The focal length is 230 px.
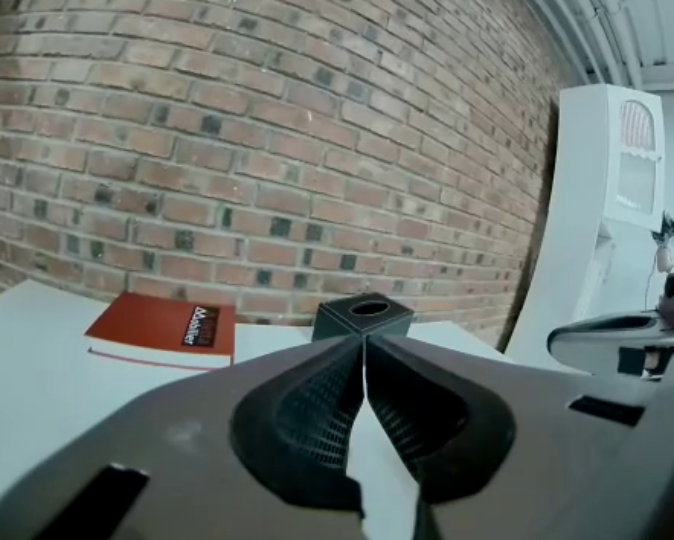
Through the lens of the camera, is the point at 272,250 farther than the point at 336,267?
No

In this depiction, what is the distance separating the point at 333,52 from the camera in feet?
1.209

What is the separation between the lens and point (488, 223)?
0.719 meters

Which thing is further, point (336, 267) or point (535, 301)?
point (535, 301)

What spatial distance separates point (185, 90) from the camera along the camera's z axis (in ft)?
1.022

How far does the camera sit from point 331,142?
44.8 cm

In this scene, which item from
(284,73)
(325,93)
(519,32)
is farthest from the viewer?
(519,32)

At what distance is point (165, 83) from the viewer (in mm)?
292

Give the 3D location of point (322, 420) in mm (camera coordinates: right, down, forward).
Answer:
(-6, 55, 80)

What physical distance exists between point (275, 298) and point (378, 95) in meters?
0.539

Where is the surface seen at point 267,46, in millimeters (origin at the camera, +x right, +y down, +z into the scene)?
(-155, -441, 324)

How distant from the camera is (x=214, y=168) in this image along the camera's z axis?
0.389 m

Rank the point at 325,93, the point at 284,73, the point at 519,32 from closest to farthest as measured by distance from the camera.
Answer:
1. the point at 284,73
2. the point at 325,93
3. the point at 519,32

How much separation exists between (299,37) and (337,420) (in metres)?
0.604

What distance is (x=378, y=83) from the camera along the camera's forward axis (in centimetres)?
42.6

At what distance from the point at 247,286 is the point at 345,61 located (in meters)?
0.551

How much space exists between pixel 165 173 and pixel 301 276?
0.354 meters

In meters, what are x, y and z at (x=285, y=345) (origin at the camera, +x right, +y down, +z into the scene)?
(-0.105, 0.156, 0.473)

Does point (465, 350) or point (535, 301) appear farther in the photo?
point (535, 301)

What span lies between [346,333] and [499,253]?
2.480 ft

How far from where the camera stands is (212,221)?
0.424 metres

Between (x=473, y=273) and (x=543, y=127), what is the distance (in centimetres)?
83.0

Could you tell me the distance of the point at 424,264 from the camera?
2.160 feet
